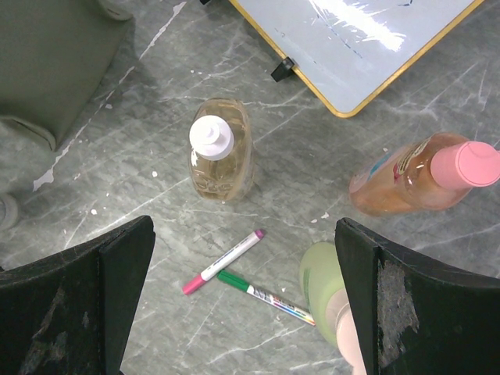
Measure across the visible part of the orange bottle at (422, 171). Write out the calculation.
Real size ≈ 5.3 cm
Endpoints: (413, 145), (437, 209)
Apparent size = √((437 - 413)² + (209 - 145)²) = 68 px
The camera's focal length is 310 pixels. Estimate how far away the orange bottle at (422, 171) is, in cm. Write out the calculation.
Distance = focal length · real size / apparent size = 310 · 5.3 / 68 = 24.2 cm
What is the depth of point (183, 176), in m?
0.401
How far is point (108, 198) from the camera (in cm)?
40.3
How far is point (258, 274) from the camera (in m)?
0.390
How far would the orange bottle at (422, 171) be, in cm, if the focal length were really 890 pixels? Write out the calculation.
Distance = focal length · real size / apparent size = 890 · 5.3 / 68 = 69.4 cm
